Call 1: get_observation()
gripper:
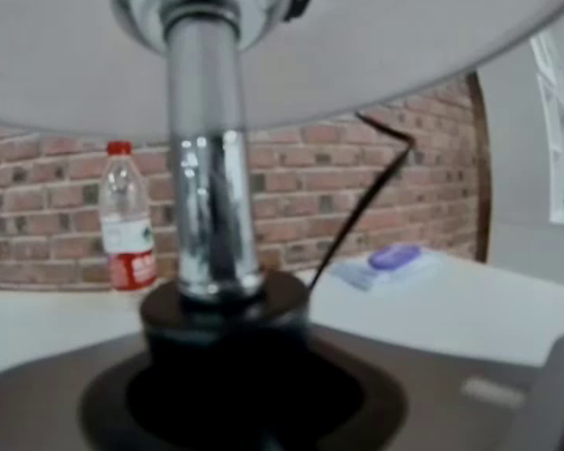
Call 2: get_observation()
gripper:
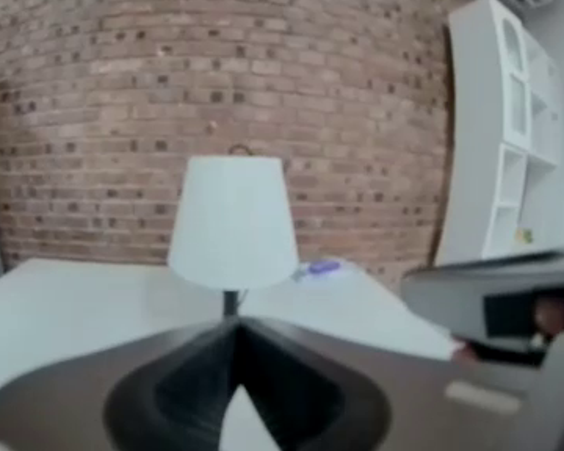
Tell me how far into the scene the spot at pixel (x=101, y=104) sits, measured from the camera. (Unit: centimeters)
It's roughly 60.9 centimetres from the lens.
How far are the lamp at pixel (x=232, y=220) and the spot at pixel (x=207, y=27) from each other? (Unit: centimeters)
Around 79.3 centimetres.
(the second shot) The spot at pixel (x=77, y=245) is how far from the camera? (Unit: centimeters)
72.3 centimetres.
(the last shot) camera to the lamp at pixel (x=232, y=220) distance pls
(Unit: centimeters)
Estimated at 30.0 centimetres.
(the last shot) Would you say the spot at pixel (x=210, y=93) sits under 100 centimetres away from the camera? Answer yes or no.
yes
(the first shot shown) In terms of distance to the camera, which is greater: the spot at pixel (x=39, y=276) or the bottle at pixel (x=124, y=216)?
The spot at pixel (x=39, y=276) is farther.
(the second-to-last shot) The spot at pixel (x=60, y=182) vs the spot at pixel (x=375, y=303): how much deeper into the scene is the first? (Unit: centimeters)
By about 5.1 centimetres.
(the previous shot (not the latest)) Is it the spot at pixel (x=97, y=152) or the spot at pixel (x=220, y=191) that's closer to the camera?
The spot at pixel (x=220, y=191).
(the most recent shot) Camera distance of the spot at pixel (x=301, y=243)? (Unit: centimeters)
97.9 centimetres or so.
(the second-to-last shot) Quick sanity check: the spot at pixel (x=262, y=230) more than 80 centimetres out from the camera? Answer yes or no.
no
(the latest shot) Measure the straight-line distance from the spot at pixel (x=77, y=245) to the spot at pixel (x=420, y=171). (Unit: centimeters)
Roughly 153.5 centimetres.
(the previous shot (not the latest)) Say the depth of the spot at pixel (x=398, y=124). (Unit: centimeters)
I'd estimate 65.4 centimetres.
